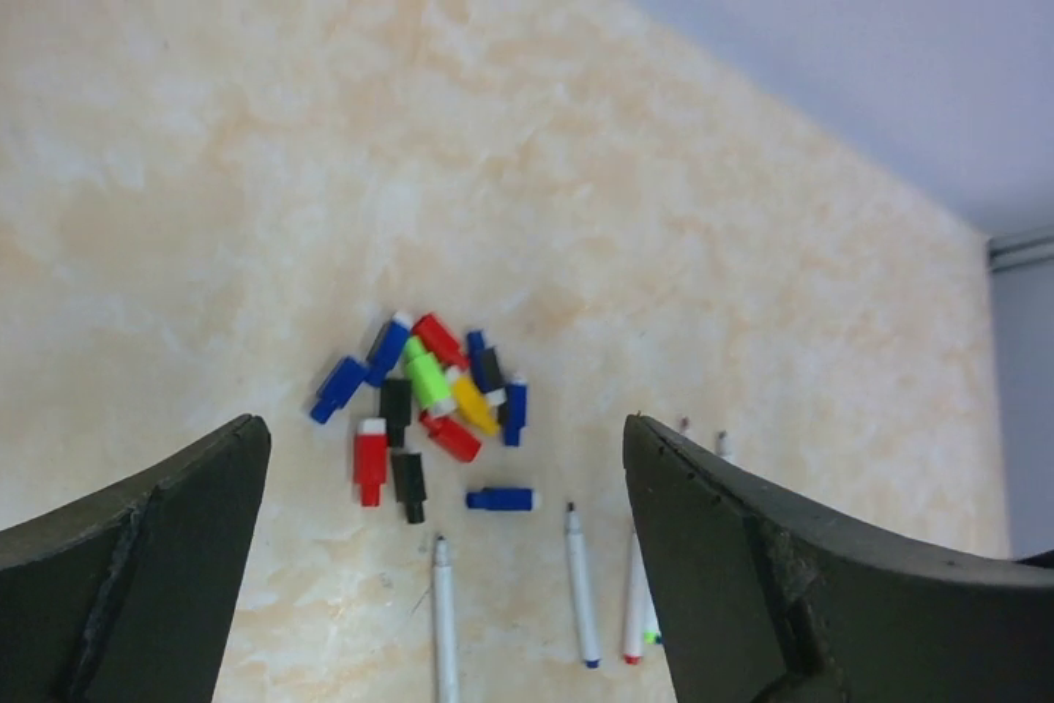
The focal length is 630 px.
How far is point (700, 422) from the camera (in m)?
0.41
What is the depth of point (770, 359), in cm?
46.1
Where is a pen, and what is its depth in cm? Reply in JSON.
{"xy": [581, 592], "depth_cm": 34.8}
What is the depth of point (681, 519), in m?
0.11
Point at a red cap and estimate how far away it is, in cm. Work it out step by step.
Position in the image: (431, 330)
Endpoints: (421, 320), (466, 370)
Size in the image = √((466 − 421)² + (370 − 320)²) = 67 px
Physical size ≈ 3.5 cm
Distance from the camera = focal length × physical size / size in the image = 630 × 3.5 / 67 = 32.9 cm
